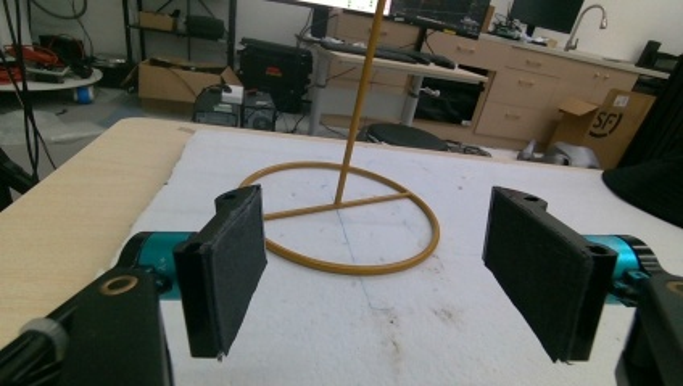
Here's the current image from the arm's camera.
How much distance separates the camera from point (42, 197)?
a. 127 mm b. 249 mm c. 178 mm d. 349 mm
b
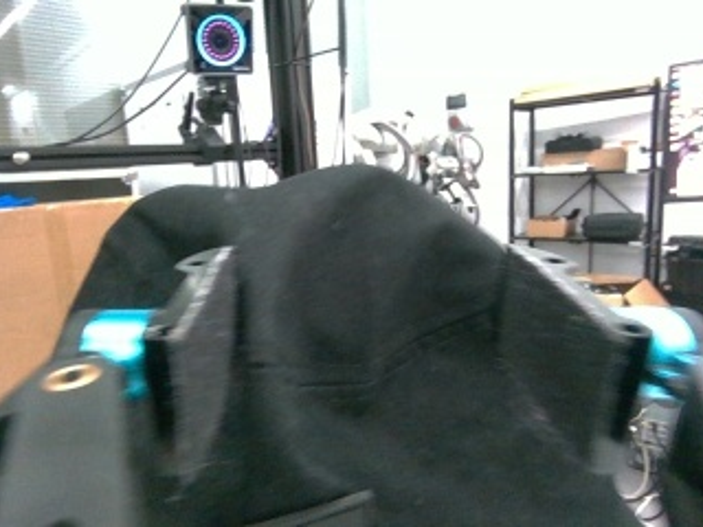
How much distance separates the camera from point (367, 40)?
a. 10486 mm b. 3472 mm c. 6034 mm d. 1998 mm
b
